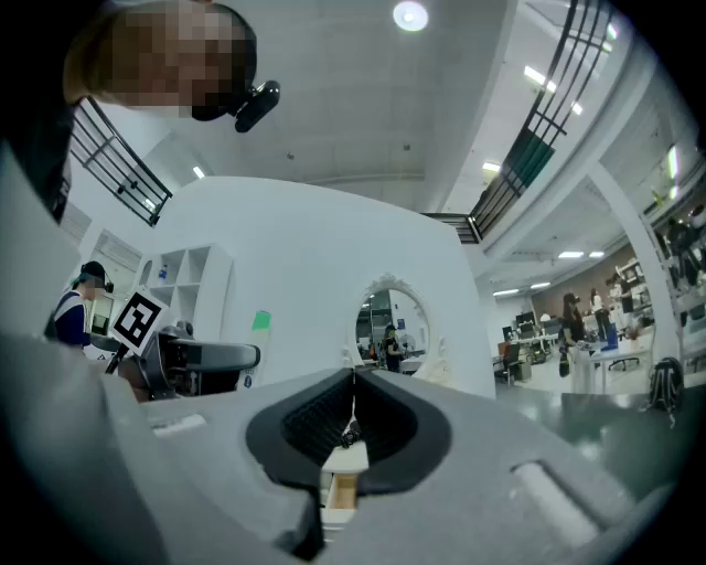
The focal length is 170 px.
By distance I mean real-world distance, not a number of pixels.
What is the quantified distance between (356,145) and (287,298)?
4.39 m

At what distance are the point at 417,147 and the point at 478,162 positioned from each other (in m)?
1.74

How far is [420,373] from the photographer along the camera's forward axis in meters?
0.86

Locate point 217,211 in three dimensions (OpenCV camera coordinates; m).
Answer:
(-1.478, -0.761, 1.415)

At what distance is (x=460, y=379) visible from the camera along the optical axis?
2.733ft

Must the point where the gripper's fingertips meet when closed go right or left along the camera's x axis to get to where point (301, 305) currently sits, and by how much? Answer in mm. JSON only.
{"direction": "left", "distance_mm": 339}

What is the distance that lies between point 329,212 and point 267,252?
0.60 metres

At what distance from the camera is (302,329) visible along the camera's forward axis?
0.98 metres

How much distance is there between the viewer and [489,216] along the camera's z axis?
8.840 ft

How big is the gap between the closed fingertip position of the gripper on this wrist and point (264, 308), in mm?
1117

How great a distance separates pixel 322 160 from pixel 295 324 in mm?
4615

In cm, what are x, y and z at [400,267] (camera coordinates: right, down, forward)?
(31.0, -9.7, 110.1)

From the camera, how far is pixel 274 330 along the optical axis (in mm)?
982

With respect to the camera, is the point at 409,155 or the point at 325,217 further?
the point at 409,155

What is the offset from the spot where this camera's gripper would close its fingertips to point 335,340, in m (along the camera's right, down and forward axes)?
(-0.108, 0.297, 0.853)

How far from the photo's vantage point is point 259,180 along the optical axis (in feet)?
5.24

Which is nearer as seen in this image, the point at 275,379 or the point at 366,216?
the point at 275,379

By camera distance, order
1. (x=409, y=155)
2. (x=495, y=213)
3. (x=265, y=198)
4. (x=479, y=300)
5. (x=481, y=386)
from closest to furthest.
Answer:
(x=481, y=386) < (x=479, y=300) < (x=265, y=198) < (x=495, y=213) < (x=409, y=155)

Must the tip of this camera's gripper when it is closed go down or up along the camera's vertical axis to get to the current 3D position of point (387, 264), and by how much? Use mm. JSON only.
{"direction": "up", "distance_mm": 173}

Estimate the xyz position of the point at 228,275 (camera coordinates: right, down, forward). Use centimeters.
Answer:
(-99.9, -5.2, 113.5)

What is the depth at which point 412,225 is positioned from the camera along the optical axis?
1260 millimetres

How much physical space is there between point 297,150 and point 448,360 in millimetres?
5128

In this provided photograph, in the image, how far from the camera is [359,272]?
1113mm

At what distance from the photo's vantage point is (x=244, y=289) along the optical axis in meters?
1.09

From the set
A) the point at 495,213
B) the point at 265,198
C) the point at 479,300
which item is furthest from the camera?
the point at 495,213

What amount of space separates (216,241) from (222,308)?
69.6cm
